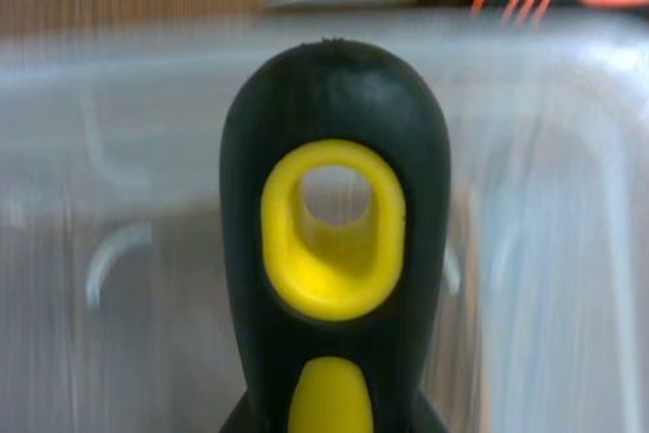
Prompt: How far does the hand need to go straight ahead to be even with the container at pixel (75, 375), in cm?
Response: approx. 6.5 centimeters

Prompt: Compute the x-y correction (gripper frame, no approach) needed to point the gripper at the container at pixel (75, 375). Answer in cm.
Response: 10.8 centimeters to the left, then 5.7 centimeters down

